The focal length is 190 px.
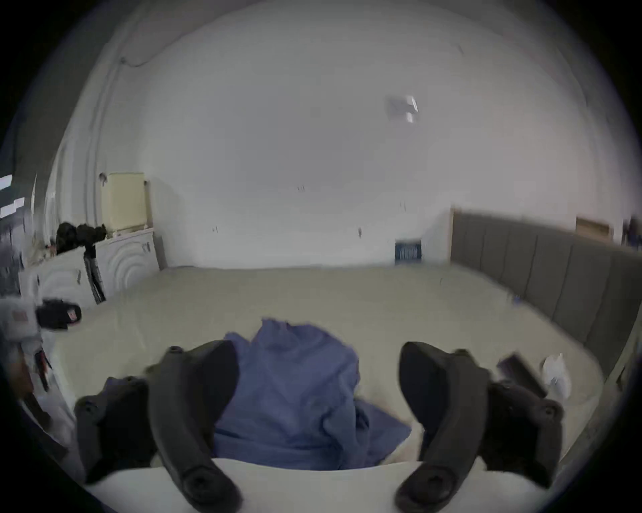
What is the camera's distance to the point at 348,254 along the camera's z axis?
116.3 cm

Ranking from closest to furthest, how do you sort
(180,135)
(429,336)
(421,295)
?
(429,336) → (421,295) → (180,135)

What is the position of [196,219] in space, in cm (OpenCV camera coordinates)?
(-91.6, -27.4, 118.6)

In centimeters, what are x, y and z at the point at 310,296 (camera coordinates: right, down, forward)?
(-4.3, 15.6, 73.1)

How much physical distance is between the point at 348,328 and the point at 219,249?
109.4 centimetres

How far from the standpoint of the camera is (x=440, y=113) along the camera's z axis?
872 millimetres

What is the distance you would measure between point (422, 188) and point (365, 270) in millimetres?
636

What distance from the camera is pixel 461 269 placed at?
0.819 meters

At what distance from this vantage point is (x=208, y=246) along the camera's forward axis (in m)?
1.228

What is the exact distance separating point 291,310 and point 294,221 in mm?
647

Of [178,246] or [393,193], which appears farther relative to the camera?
[178,246]

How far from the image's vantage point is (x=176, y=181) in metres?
1.121

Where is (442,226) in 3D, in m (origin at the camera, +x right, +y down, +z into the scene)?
(0.789, -0.199, 1.069)

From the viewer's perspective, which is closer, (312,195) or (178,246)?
(312,195)

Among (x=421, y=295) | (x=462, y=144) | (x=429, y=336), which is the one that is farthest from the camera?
(x=462, y=144)

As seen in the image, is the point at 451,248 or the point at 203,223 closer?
the point at 451,248

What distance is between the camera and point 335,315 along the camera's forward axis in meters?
0.589

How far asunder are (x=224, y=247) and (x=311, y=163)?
2.639 ft

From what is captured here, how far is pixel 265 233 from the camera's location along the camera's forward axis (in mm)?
1170

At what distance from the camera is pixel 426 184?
1017 millimetres

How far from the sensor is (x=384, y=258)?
1152 millimetres

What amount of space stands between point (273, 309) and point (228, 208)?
848 millimetres

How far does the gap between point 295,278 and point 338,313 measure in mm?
408
